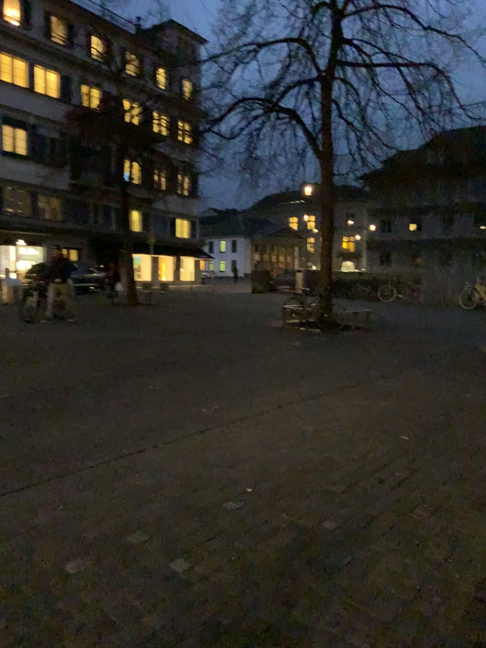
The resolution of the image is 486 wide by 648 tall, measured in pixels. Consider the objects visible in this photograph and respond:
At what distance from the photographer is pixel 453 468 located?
144 inches

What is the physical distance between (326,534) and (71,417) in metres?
2.65

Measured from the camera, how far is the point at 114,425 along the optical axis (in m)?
4.40

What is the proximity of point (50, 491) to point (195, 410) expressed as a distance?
2.03 metres

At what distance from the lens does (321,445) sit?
409cm

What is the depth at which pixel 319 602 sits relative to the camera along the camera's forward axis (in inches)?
84.1

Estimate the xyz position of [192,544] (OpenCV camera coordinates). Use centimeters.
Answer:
(-24, 108, 254)

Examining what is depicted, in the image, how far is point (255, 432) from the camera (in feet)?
14.3

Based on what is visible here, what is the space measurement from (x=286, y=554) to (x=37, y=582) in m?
1.08

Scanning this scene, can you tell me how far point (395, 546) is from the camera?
102 inches

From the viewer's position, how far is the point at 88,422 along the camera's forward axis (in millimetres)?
4434

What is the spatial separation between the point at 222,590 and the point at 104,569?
20.8 inches

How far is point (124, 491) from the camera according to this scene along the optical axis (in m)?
3.11

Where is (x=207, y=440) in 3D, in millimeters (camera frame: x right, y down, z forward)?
(-265, 951, 4125)

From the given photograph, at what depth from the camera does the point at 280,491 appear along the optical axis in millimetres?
3205

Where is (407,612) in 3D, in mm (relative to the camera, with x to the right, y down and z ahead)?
(647, 1155, 2094)
